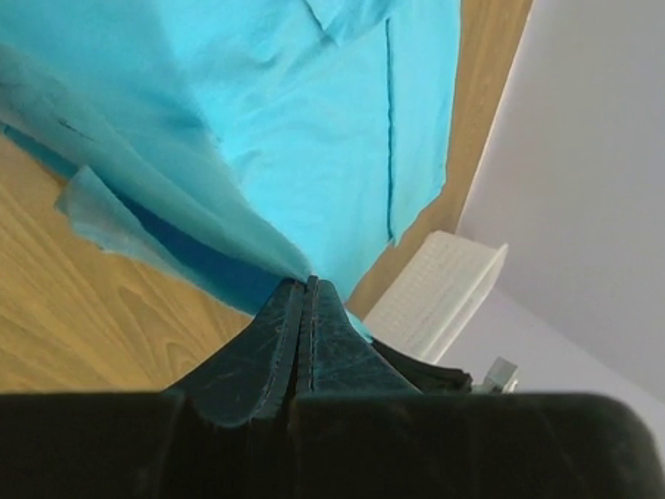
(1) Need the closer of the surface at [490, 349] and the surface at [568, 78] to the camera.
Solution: The surface at [568, 78]
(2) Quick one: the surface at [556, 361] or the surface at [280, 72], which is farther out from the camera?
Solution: The surface at [556, 361]
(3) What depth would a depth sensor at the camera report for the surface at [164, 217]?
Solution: 170 mm
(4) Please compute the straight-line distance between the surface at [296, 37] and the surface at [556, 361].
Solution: 907 mm
